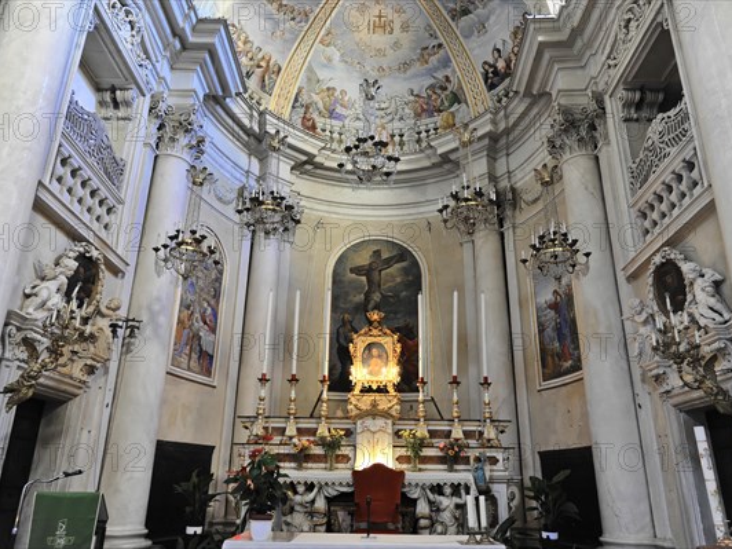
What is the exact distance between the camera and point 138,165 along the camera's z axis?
28.1 ft

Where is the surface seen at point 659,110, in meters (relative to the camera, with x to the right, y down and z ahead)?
(4.35, -2.42, 8.22)

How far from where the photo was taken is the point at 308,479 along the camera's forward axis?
7588mm

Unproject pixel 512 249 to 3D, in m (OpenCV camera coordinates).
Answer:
(3.05, -0.52, 11.58)

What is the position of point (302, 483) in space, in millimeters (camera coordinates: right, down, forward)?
(-879, 2873, 7639)

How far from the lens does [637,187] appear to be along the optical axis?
7.66 meters

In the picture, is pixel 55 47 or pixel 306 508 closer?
pixel 55 47

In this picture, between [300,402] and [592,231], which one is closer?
[592,231]

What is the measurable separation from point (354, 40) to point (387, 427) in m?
9.86

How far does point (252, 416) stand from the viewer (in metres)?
9.43

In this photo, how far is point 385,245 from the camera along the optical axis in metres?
13.2

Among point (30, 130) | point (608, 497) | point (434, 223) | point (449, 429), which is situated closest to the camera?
point (30, 130)

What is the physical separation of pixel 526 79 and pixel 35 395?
923 centimetres

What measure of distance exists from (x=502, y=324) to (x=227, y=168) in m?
6.45

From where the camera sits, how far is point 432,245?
42.9 feet

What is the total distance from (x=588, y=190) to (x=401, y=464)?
5128mm

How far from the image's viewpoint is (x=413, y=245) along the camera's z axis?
13161mm

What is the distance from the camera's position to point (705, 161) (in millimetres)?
5792

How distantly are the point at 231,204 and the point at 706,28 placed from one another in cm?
863

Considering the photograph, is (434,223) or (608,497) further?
(434,223)

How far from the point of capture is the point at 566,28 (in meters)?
9.33

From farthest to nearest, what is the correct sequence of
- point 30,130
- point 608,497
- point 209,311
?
1. point 209,311
2. point 608,497
3. point 30,130

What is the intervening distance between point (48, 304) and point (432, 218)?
358 inches
